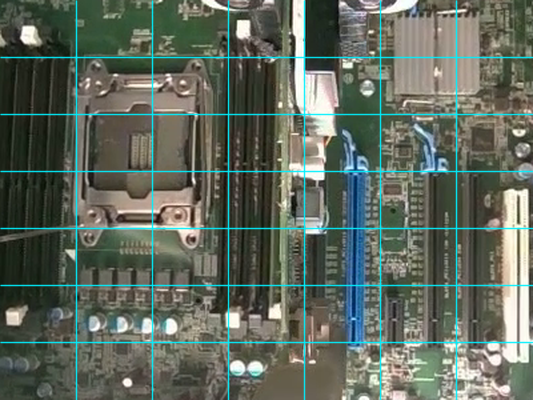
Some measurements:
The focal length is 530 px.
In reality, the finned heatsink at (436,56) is 2 inches wide.
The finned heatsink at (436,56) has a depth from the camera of 11 inches.
